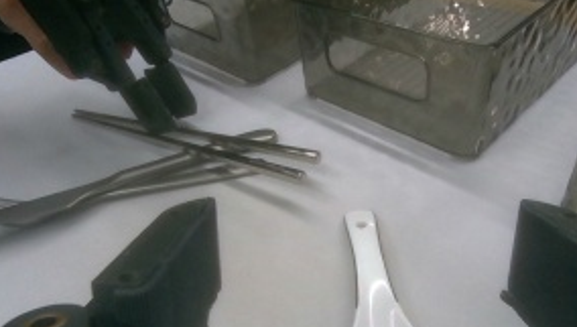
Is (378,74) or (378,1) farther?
(378,1)

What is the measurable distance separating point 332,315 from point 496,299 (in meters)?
0.078

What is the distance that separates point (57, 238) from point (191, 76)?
194mm

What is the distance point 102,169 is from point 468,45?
252mm

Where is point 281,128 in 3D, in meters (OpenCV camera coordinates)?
(-0.004, -0.025, 0.329)

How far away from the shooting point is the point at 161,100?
1.062 ft

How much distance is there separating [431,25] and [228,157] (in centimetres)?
25.4

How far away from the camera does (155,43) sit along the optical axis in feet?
1.063

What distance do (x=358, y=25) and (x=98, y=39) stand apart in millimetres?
159

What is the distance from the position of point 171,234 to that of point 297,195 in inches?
7.52

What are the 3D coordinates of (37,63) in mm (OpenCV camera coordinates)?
(-255, -101, 479)

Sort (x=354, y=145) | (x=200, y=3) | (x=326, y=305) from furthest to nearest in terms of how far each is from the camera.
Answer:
(x=200, y=3) > (x=354, y=145) > (x=326, y=305)

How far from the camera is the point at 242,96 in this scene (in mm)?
373

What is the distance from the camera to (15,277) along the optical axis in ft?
0.836

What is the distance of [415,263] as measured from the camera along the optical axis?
0.219m

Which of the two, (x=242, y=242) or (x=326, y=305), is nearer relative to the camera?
(x=326, y=305)

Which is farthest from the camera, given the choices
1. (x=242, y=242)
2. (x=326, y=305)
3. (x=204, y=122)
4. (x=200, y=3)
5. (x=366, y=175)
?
(x=200, y=3)

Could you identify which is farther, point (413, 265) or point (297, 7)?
point (297, 7)

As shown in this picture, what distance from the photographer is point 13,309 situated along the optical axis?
23.7cm

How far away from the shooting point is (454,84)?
0.246 m

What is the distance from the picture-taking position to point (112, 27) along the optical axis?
1.032 feet

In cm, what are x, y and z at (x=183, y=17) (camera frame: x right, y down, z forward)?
(-9.1, -12.9, 40.9)

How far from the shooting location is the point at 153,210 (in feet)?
0.922
